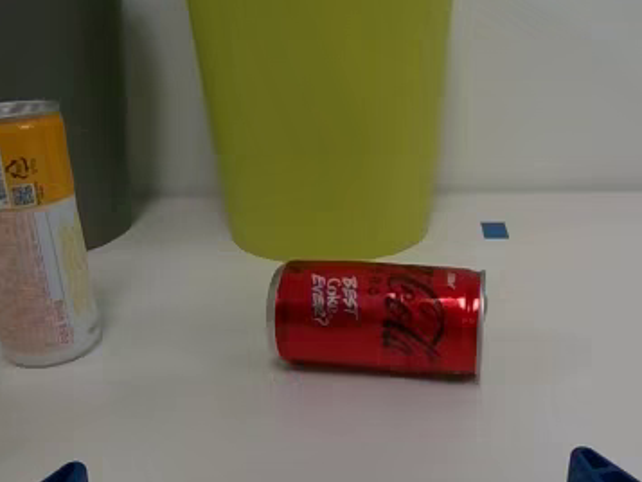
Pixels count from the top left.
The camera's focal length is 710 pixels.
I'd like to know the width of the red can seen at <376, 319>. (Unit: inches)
roughly 2.2 in
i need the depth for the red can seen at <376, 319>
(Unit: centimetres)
That's 33.6 cm.
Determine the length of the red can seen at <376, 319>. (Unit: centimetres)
It's 10.0 cm long.
